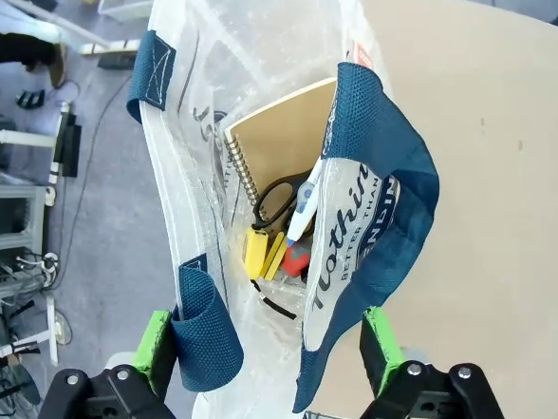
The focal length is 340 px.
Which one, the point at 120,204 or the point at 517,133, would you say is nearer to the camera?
the point at 517,133

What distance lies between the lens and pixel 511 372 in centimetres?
36.6

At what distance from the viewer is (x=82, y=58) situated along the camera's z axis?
154.0 centimetres

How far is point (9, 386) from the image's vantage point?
177.7 cm

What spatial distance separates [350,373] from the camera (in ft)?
1.39

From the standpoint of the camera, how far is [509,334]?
0.37 metres

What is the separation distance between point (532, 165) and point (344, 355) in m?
0.35

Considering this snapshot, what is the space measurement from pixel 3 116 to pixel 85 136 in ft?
3.00

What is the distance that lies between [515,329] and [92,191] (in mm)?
1715

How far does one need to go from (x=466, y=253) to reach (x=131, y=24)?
177.8cm

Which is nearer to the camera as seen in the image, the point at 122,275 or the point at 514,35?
the point at 514,35

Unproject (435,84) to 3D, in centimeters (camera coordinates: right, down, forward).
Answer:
(19.4, -15.5, 37.8)

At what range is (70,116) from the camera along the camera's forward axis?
1.55 meters

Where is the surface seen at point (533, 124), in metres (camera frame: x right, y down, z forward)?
(0.330, -0.110, 0.350)

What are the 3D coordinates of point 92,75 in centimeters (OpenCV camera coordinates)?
(-96.7, -70.5, 152.3)

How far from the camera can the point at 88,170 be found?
1532 millimetres

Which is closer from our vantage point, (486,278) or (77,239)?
(486,278)

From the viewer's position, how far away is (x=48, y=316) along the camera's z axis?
162.8 centimetres

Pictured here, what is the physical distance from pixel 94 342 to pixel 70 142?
1069 mm

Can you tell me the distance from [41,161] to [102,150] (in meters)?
0.49

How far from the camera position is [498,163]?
0.36m
